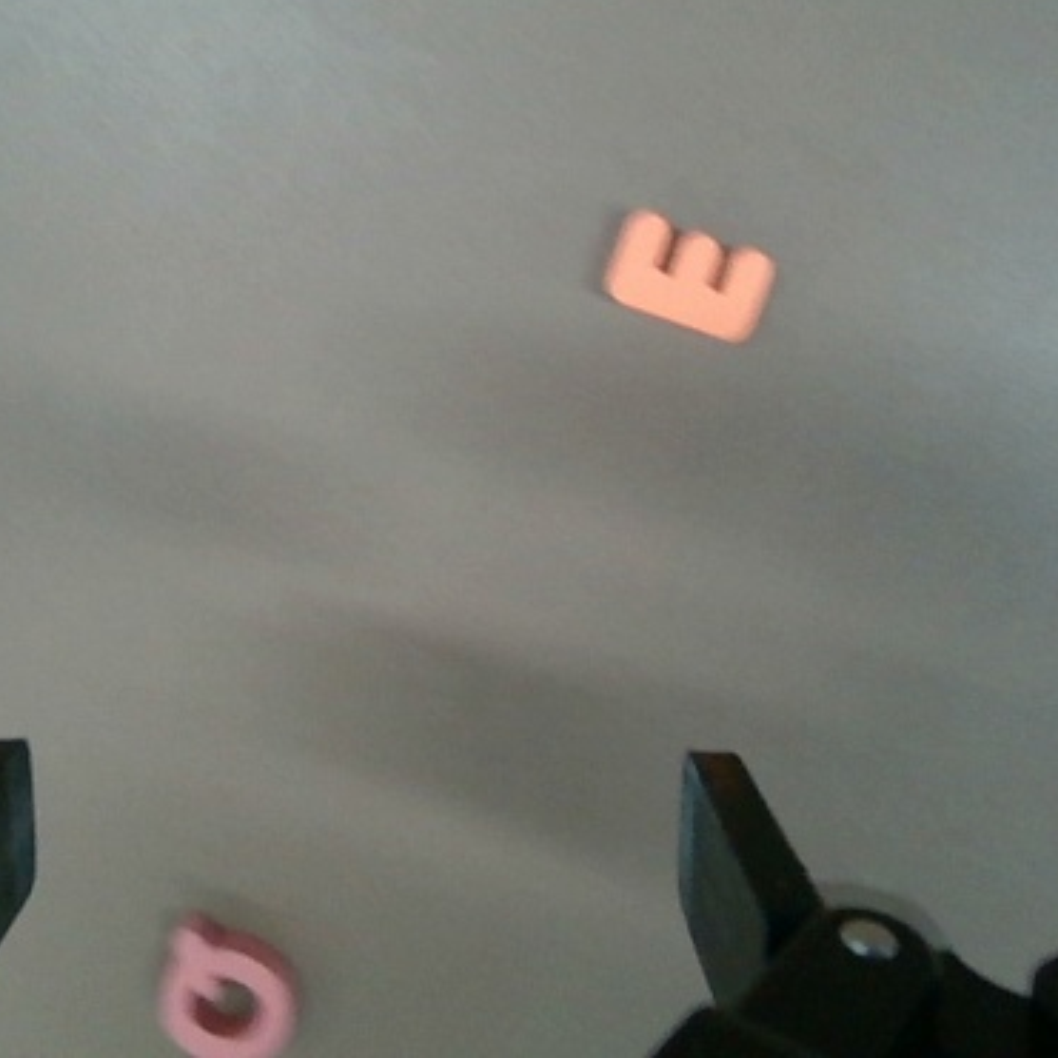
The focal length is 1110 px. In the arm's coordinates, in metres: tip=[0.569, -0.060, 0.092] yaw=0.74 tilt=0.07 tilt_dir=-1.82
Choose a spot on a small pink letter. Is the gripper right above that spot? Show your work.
Small pink letter: at (223, 988)
Spot straight below the gripper: (409, 595)
Offset right in the image ≈ -0.050 m
Offset up in the image ≈ -0.106 m
Image right, in the arm's axes = (cos(yaw), sin(yaw)) = (cos(0.74), sin(0.74)) = (0.738, 0.674)
Image up, in the arm's axes = (-sin(yaw), cos(yaw)) = (-0.674, 0.738)
Move = offset right × image right + offset up × image up = -0.050 × (0.738, 0.674) + (-0.106) × (-0.674, 0.738) = (0.035, -0.112) m
Goal = tip + move = (0.569, -0.060) + (0.035, -0.112) = (0.604, -0.172) m
Length of the move = √(0.035² + (-0.112)²) = 0.117 m
Lined up (within 0.02 m)? 0.117 ≥ 0.02, so no
